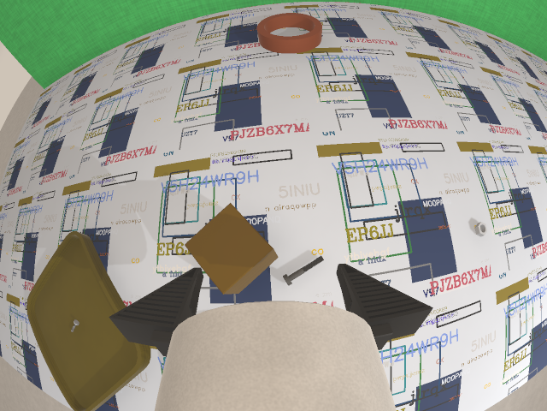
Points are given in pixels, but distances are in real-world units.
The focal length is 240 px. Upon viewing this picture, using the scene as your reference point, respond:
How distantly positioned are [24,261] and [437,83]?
68.9cm

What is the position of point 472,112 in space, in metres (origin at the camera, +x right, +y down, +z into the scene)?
(0.279, -0.130, 0.233)

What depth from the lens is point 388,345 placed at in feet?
0.529

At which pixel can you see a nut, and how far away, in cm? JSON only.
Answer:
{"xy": [483, 229], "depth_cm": 18.0}

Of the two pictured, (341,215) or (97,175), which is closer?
(341,215)

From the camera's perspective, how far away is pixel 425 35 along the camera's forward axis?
0.988 feet

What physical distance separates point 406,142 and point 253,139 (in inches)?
6.54

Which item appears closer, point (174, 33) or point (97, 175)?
point (97, 175)

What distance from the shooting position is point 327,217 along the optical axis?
206 mm

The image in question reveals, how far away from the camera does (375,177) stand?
0.702ft

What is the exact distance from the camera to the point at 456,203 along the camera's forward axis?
0.196 meters

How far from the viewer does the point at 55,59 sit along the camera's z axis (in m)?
0.354

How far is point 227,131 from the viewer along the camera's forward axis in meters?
0.249

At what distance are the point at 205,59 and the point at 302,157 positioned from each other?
232mm

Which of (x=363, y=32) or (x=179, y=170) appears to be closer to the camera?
(x=179, y=170)

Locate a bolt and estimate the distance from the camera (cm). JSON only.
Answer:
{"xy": [302, 271], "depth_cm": 18.5}

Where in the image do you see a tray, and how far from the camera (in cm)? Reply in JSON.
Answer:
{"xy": [95, 334], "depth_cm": 18.0}

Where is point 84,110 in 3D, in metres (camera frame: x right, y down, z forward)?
(-0.344, -0.171, 0.311)

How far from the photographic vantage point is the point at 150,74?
0.311m

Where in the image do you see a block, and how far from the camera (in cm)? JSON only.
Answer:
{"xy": [231, 251], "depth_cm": 15.7}

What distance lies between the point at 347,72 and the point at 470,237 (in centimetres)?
24.6
